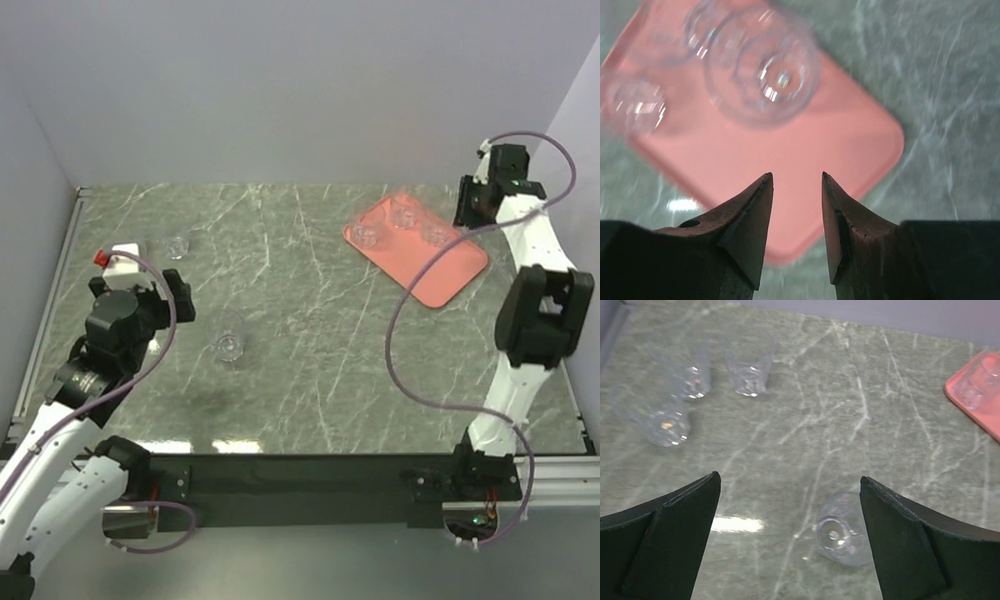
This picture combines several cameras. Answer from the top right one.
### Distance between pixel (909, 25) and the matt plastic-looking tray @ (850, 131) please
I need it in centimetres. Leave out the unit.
11.9

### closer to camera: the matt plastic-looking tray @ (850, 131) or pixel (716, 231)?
pixel (716, 231)

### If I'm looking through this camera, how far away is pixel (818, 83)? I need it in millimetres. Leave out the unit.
256

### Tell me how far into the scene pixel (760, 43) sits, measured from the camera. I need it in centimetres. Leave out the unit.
25.3

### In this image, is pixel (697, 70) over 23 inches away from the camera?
nope

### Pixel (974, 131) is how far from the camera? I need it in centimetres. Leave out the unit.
25.4

